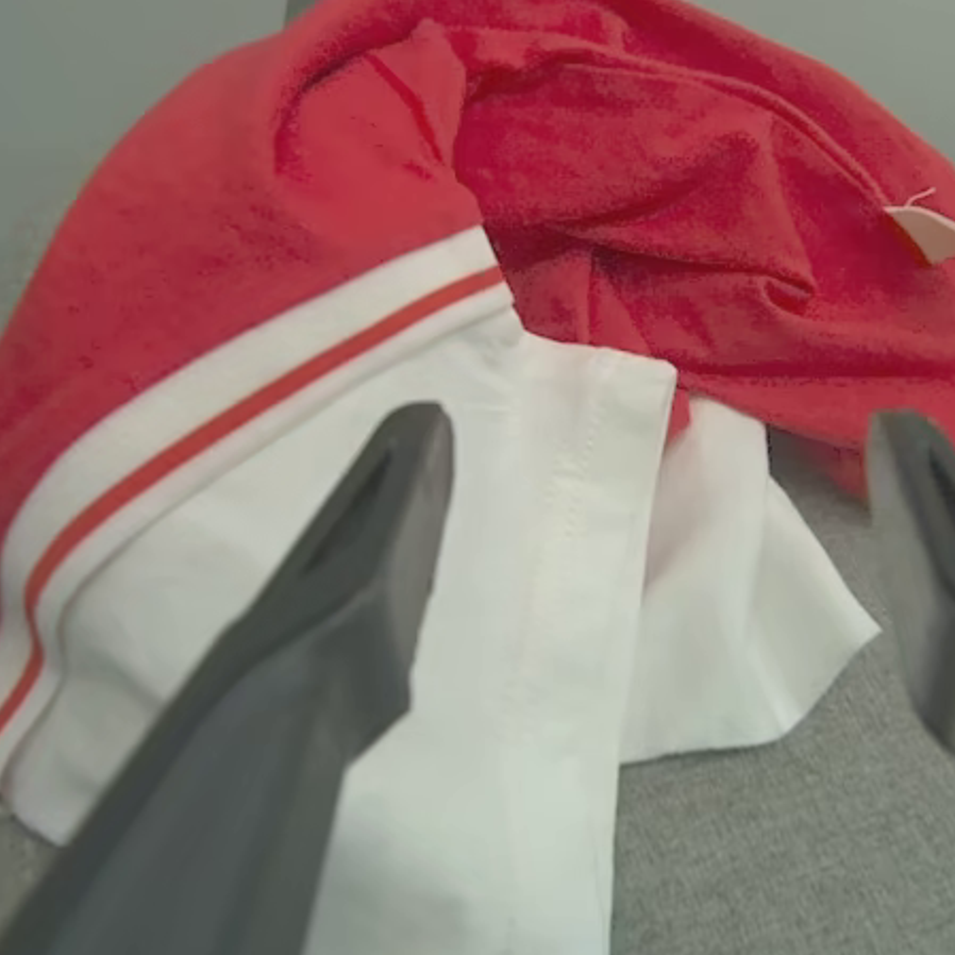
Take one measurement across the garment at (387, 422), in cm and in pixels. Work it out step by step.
Actual span ≈ 16.6 cm
Edges: (76, 197), (797, 718)
Apparent span = √((797 - 76)² + (718 - 197)²) = 890 px
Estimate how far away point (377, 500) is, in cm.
9.4
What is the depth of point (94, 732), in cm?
16.9
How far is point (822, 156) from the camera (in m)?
0.245
